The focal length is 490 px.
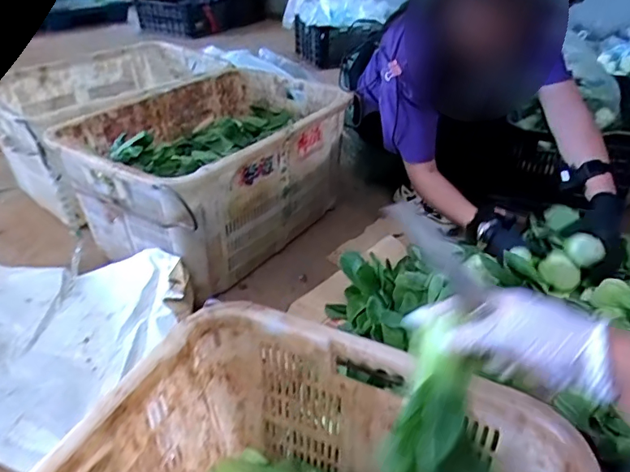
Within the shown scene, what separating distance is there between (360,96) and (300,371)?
2.738 ft

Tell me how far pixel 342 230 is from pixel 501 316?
1.033 meters

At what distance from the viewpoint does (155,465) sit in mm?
598

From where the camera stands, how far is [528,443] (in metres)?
0.506

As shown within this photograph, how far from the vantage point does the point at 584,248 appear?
0.842 metres

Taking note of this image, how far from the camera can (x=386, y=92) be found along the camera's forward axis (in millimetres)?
1039

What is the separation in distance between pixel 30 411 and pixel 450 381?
0.816 m

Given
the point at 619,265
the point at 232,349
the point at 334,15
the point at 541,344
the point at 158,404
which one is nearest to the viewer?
the point at 541,344

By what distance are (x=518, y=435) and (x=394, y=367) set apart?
14.3 centimetres

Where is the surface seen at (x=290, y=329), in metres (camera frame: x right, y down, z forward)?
(-0.030, 0.114, 0.597)

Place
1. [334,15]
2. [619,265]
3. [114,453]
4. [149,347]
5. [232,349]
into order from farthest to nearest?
[334,15] > [619,265] > [149,347] > [232,349] > [114,453]

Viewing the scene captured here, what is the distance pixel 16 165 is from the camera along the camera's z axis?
1.420 m

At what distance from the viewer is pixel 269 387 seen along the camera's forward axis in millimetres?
674

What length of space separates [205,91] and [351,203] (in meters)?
0.550

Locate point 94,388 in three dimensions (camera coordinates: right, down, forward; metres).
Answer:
(-0.423, 0.294, 0.944)

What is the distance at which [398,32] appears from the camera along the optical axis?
93.3 cm

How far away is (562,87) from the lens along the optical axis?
3.023 feet

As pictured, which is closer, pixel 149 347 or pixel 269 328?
pixel 269 328

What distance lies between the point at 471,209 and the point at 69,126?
2.993 feet

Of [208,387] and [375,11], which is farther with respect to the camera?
[375,11]

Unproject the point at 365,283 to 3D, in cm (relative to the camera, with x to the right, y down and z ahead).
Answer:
(9.3, 8.7, 89.8)

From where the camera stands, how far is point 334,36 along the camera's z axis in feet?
8.083
